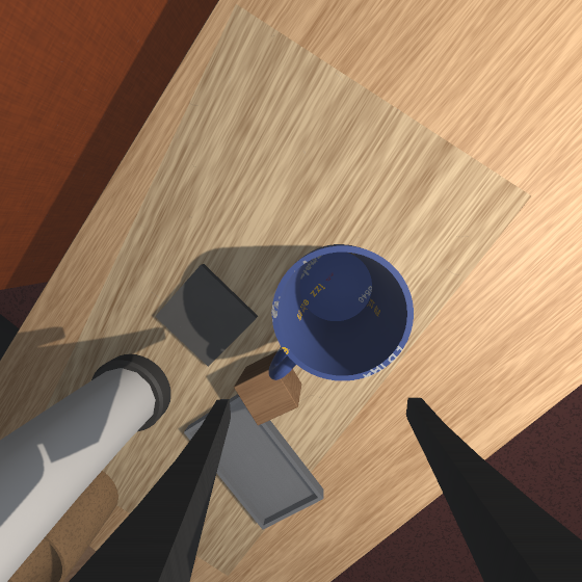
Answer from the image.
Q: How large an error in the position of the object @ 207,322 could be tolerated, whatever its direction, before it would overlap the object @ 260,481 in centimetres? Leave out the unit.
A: 4.7
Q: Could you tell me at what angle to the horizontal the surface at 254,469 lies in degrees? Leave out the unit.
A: 0
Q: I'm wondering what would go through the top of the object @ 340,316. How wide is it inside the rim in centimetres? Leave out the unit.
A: 8.3
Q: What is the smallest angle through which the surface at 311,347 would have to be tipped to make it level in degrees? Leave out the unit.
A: 89
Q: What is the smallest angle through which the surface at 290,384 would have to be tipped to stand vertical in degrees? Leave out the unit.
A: 1
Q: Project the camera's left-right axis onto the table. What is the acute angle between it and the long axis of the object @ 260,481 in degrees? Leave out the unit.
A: 54
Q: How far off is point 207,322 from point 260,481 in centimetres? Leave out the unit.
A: 20.5
